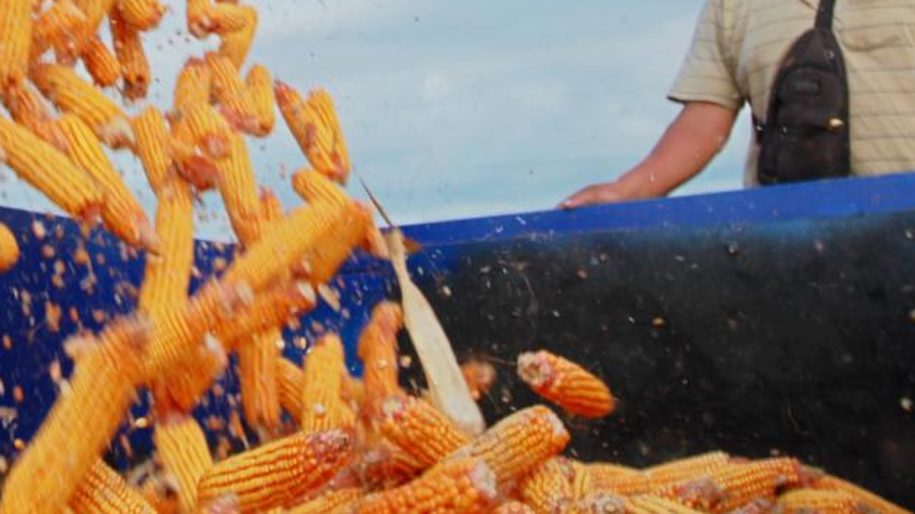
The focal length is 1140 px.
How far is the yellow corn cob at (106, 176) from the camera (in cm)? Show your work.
Edges: (58, 116), (144, 249)
True span ≈ 33.0 cm
Span in the image = √((144 − 58)² + (249 − 116)²) = 158 px
Depth = focal length × true span / span in the image = 1140 × 33.0 / 158 = 238.1 cm
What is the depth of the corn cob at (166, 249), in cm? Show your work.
Edges: (179, 179), (154, 317)
True span ≈ 29.1 cm
Span in the image = √((179 − 154)² + (317 − 179)²) = 140 px
Depth = focal length × true span / span in the image = 1140 × 29.1 / 140 = 237.0 cm
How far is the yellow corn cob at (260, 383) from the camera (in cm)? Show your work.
Edges: (261, 333), (263, 437)
True span ≈ 23.1 cm
Span in the image = √((263 − 261)² + (437 − 333)²) = 104 px
Depth = focal length × true span / span in the image = 1140 × 23.1 / 104 = 253.2 cm
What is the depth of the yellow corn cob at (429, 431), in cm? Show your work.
Edges: (385, 401), (448, 456)
True span ≈ 15.5 cm
Span in the image = √((448 − 385)² + (456 − 401)²) = 84 px
Depth = focal length × true span / span in the image = 1140 × 15.5 / 84 = 210.4 cm
